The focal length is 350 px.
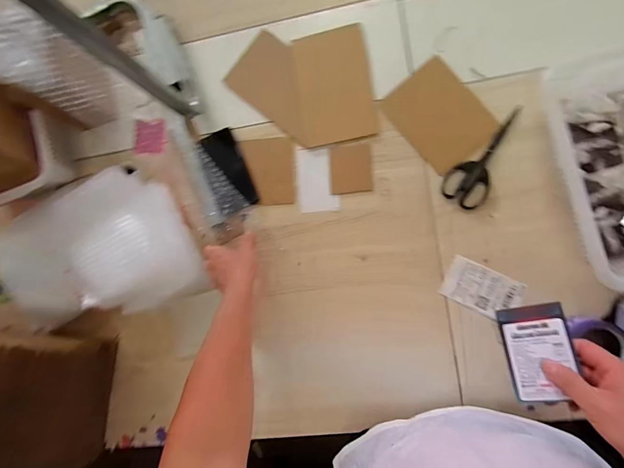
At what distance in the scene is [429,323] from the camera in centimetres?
62.0

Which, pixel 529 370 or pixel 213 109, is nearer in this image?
pixel 529 370

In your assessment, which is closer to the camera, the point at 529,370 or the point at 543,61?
the point at 529,370

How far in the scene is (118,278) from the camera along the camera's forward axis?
2.023 ft

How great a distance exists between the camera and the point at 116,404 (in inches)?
29.60

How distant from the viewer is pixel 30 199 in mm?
740

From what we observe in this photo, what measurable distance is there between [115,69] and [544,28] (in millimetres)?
680

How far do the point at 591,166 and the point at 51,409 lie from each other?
992 millimetres

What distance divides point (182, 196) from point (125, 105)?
0.224 metres

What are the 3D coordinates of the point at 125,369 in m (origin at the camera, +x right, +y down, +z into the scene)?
(-0.381, 0.279, 0.756)

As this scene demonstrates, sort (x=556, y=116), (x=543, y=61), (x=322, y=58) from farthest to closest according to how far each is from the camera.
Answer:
(x=322, y=58), (x=543, y=61), (x=556, y=116)

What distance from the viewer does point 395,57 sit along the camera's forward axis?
66.7 centimetres

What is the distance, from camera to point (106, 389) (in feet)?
2.431

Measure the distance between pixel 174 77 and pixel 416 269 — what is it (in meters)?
0.608

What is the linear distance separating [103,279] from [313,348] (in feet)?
1.257

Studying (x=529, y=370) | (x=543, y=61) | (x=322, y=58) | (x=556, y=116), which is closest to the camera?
(x=529, y=370)

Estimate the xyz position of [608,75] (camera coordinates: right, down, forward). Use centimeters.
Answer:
(49.0, -26.1, 55.5)

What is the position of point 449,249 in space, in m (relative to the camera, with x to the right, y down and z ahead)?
(0.249, 0.029, 0.624)

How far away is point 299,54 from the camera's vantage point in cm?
70.9

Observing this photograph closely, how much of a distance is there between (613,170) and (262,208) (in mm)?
602

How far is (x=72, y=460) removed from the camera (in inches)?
27.90

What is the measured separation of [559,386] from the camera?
1.213 feet

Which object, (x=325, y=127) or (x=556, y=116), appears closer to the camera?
(x=556, y=116)
